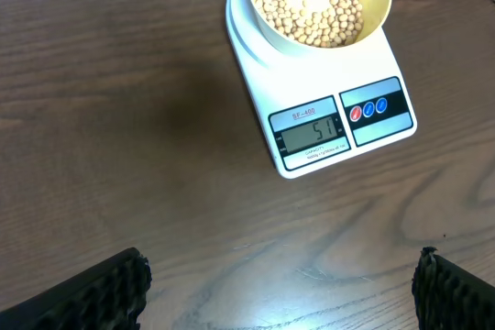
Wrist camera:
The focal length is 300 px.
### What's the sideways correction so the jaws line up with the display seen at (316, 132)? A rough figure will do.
Probably 3 centimeters to the right.

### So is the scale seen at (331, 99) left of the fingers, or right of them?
It's right for the scale seen at (331, 99).

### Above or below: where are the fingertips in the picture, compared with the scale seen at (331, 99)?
The fingertips appear below the scale seen at (331, 99) in the picture.

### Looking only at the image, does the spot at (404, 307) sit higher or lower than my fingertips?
In the image, the spot at (404, 307) appears lower than the fingertips.

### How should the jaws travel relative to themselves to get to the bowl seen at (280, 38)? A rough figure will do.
The fingertips need to go 0 centimeters to the left, 6 centimeters up and 17 centimeters forward.

